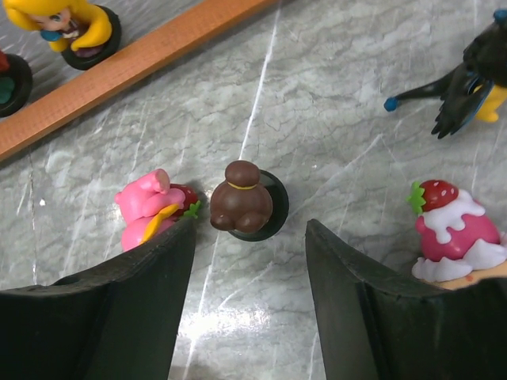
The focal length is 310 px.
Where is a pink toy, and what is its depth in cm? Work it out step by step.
Location: (460, 239)
Edges: (455, 186), (460, 276)
Size in the image = √((460 - 455)² + (276 - 186)²) = 90 px
Real size ≈ 4.5 cm
Depth = focal length · real size / size in the image = 310 · 4.5 / 90 = 15.5 cm
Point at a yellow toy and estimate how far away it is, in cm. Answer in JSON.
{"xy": [81, 31], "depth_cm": 18.9}
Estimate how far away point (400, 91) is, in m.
0.194
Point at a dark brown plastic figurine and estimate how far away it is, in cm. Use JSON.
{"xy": [249, 205], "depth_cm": 14.9}
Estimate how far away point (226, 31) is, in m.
0.218
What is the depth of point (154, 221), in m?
0.162
